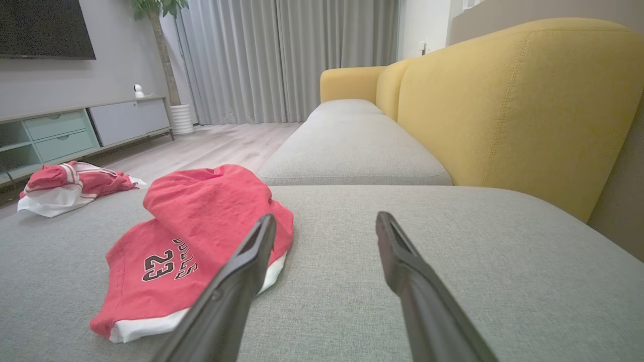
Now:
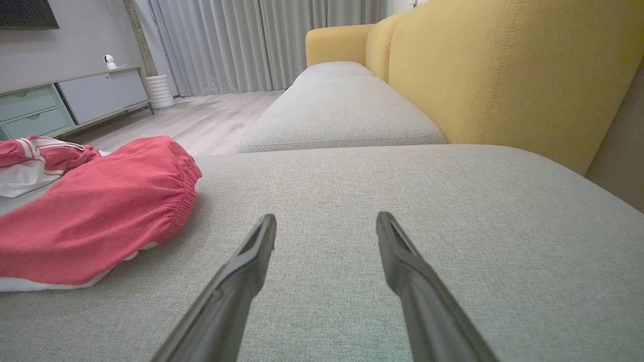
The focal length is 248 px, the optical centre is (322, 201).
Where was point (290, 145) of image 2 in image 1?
[305, 179]
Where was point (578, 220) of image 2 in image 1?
[574, 266]
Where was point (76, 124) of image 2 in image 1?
[101, 146]
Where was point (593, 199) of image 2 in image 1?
[590, 245]
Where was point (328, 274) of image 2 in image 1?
[342, 306]
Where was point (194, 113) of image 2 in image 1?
[212, 141]
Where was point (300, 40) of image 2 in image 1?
[315, 77]
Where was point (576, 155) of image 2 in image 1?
[579, 199]
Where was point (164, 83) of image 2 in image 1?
[186, 112]
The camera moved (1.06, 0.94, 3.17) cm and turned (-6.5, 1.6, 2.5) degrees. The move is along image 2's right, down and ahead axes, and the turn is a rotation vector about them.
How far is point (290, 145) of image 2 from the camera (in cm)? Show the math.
Same point in image 1: (305, 179)
Lens distortion: small
Corrected for the turn = (305, 179) rotated by (6.5, -1.6, -2.5) degrees = (296, 151)
Parallax in x = 296 - 290 = 6 px, too small to triangulate
Estimated depth ≈ 61.5 cm
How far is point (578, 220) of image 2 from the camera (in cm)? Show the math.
Same point in image 1: (574, 266)
Lens distortion: too large to triangulate
Estimated depth ≈ 24.1 cm
